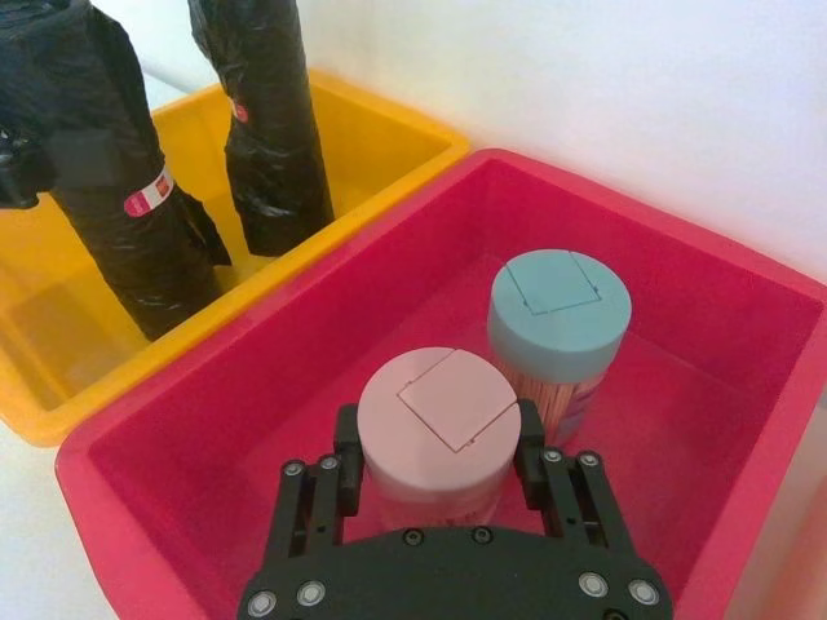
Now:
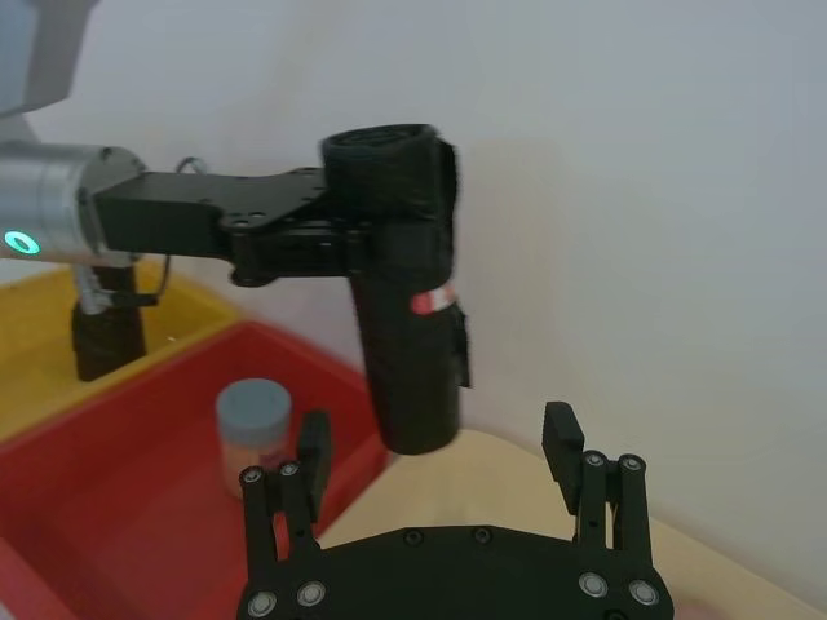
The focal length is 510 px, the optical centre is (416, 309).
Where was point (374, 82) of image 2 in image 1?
out of view
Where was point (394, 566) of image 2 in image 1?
on the gripper
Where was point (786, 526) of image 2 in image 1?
out of view
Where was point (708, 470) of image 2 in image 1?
out of view
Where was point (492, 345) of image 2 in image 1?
out of view
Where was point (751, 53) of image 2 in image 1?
out of view
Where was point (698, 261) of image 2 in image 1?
out of view
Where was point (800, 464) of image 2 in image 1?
out of view
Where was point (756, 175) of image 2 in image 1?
out of view
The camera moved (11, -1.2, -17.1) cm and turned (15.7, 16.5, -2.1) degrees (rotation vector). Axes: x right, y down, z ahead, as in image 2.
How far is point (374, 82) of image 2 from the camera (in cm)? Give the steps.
In image 1: out of view, so can't triangulate
Estimated depth ≈ 33.3 cm
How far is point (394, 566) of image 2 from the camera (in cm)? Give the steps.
In image 1: it moves with the camera, so can't triangulate
Estimated depth ≈ 10.6 cm
